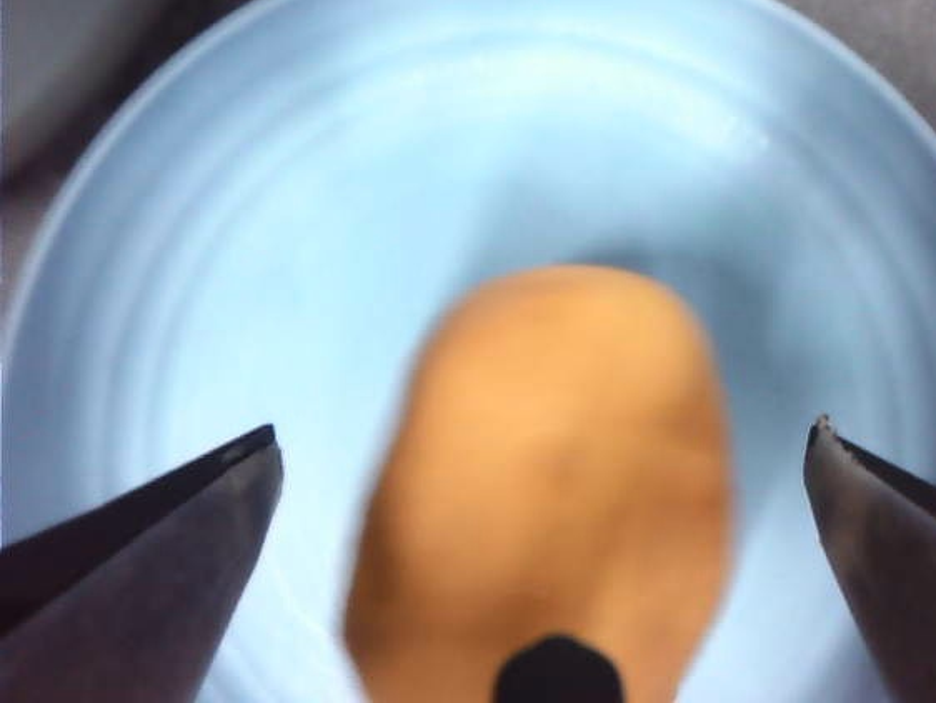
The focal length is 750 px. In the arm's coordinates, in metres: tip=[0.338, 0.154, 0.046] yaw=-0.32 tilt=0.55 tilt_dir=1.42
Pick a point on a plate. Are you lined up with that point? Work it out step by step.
Plate: at (438, 115)
Spot straight below the gripper: (545, 446)
Gap right in the image ~ -0.027 m
Gap up in the image ~ 0.071 m
Image right, in the arm's axes = (cos(yaw), sin(yaw)) = (cos(-0.32), sin(-0.32)) = (0.949, -0.315)
Image up, in the arm's axes = (-sin(yaw), cos(yaw)) = (0.315, 0.949)
Move = gap right * image right + gap up * image up = -0.027 * (0.949, -0.315) + 0.071 * (0.315, 0.949) = (-0.003, 0.076) m
Goal = tip + move = (0.338, 0.154) + (-0.003, 0.076) = (0.335, 0.230) m
Length of the move = sqrt((-0.003)**2 + 0.076**2) = 0.076 m
Lined up (within 0.02 m)? 0.076 >= 0.02, so no
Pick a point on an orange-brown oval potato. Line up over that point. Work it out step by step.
Orange-brown oval potato: at (553, 498)
Spot straight below the gripper: (545, 446)
Gap right in the image ~ 0.003 m
Gap up in the image ~ -0.006 m
Image right, in the arm's axes = (cos(yaw), sin(yaw)) = (cos(-0.32), sin(-0.32)) = (0.949, -0.315)
Image up, in the arm's axes = (-sin(yaw), cos(yaw)) = (0.315, 0.949)
Move = gap right * image right + gap up * image up = 0.003 * (0.949, -0.315) + (-0.006) * (0.315, 0.949) = (0.001, -0.007) m
Goal = tip + move = (0.338, 0.154) + (0.001, -0.007) = (0.339, 0.147) m
Length of the move = sqrt(0.001**2 + (-0.007)**2) = 0.007 m
Lined up before moving (within 0.02 m)? 0.007 < 0.02, so yes
